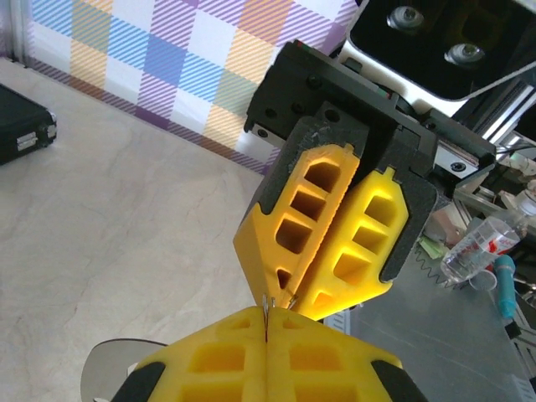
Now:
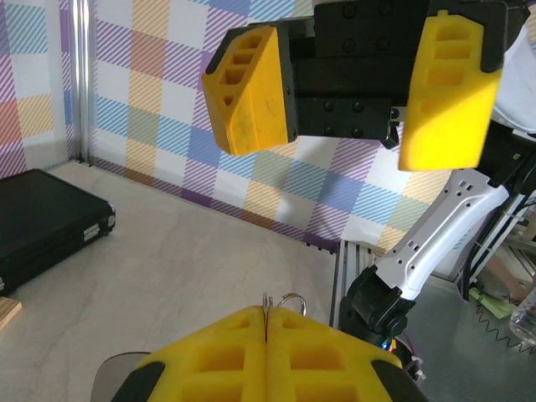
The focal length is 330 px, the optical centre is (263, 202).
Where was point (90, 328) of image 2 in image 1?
[26, 244]
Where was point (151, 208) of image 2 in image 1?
[99, 124]
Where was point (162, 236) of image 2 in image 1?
[111, 154]
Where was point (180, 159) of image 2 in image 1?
[135, 72]
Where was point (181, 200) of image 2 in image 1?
[135, 119]
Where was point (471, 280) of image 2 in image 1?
hidden
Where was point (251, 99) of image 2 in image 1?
moved
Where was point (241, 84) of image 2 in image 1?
moved
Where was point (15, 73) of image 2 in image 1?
out of view
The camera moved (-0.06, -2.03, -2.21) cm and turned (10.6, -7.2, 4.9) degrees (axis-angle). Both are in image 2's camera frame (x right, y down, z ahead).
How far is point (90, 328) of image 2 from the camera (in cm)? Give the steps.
Match in image 1: (26, 244)
Lens distortion: small
With the camera's turn undone = (26, 244) rotated by (-10.6, 7.2, -4.9) degrees = (82, 321)
Disparity in x = 82 - 90 = -8 px, too small to triangulate
Depth by eye ≈ 46.7 cm
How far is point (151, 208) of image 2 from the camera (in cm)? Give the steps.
Match in image 1: (99, 124)
Lens distortion: small
With the camera's turn undone = (99, 124) rotated by (-10.6, 7.2, -4.9) degrees = (148, 200)
Disparity in y = 200 - 208 = -8 px, too small to triangulate
Depth by eye ≈ 75.5 cm
